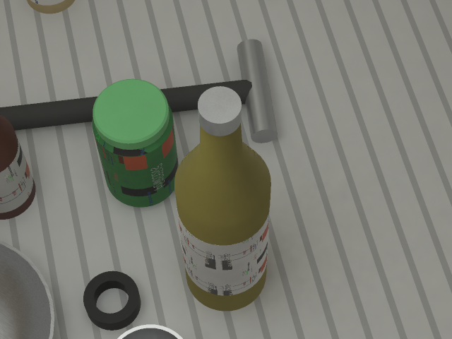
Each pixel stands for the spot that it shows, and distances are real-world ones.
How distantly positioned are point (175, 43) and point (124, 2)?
0.261 ft

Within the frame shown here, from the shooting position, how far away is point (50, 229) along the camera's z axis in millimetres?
980

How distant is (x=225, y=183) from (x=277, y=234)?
0.238m

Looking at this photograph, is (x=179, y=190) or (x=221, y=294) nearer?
(x=179, y=190)

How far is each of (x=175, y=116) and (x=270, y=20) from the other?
0.157 meters

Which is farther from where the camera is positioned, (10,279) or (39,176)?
(39,176)

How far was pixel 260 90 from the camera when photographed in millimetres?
1021

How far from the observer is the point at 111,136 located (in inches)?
34.67

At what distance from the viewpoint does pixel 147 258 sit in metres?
0.965

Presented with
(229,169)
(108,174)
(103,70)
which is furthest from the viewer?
(103,70)

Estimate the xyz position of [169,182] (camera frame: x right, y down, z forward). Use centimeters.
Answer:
(-5.4, 1.3, 96.8)

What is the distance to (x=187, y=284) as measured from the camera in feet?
3.122

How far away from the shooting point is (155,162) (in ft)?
3.005

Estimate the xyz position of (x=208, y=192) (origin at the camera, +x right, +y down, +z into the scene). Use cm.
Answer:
(-1.3, 1.7, 75.6)

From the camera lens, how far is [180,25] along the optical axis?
1.093m

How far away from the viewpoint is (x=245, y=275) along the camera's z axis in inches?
34.32

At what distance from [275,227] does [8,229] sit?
0.850 feet

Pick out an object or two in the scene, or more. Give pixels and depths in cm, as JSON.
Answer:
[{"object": "jar", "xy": [135, 142], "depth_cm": 87.9}, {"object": "hammer", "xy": [176, 97], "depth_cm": 102.1}]
